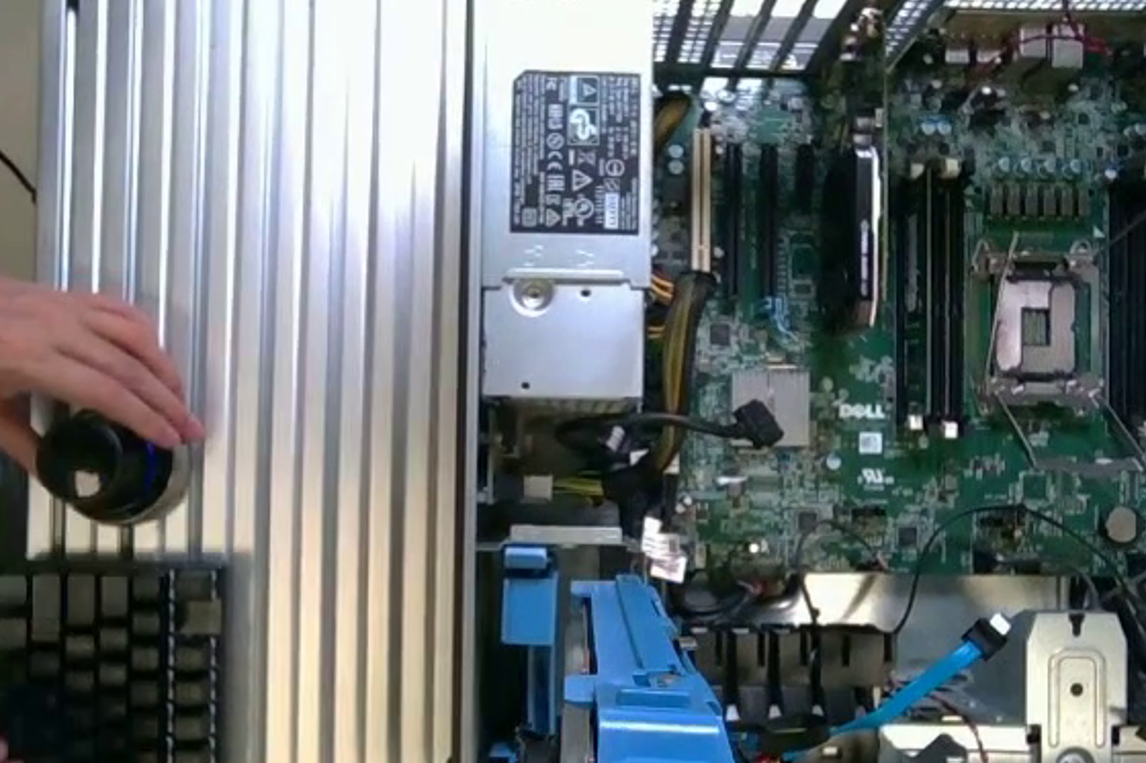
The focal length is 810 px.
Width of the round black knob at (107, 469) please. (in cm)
Looks like 5.6 cm.

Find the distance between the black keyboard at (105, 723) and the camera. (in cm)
Roughly 44.3 cm.

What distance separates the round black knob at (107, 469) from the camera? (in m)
The round black knob at (107, 469) sits about 0.426 m away.

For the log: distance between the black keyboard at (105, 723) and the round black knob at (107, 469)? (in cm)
Best guess: 14.3 cm.

